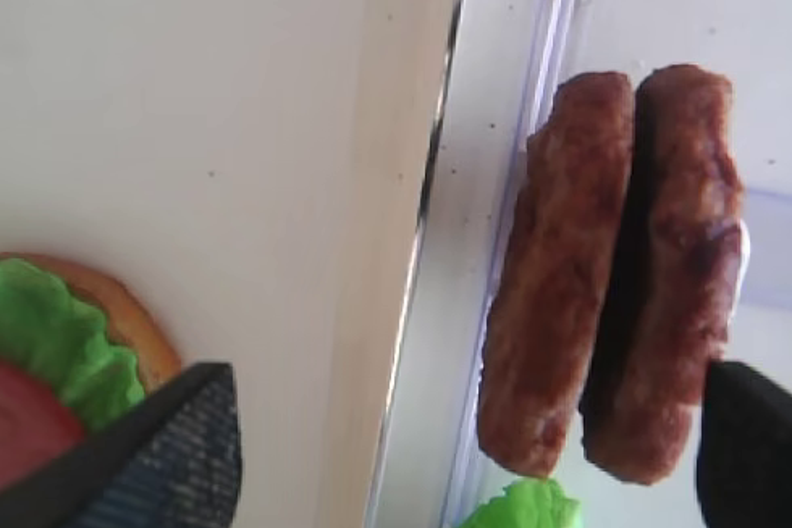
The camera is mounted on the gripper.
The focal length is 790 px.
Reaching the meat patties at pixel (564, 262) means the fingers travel 1.7 centimetres to the right, 1.5 centimetres up and 2.4 centimetres forward.
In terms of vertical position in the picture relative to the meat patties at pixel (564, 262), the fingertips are further down.
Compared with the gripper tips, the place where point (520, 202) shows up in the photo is higher.
